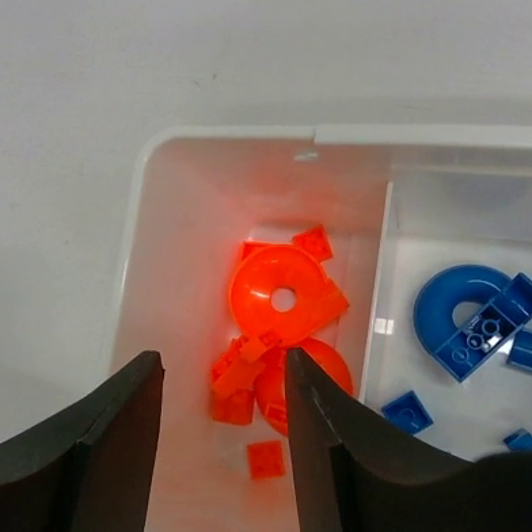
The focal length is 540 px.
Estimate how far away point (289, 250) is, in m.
0.247
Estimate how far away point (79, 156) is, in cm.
31.9
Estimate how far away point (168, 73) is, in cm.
30.8
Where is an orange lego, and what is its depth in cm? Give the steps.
Position in the image: (263, 453)
Edge pixels: (263, 443), (268, 477)
Apparent size = sqrt((268 - 263)^2 + (477 - 443)^2) = 34 px
True size ≈ 1.5 cm
Depth = focal length * true size / apparent size = 540 * 1.5 / 34 = 23.8 cm
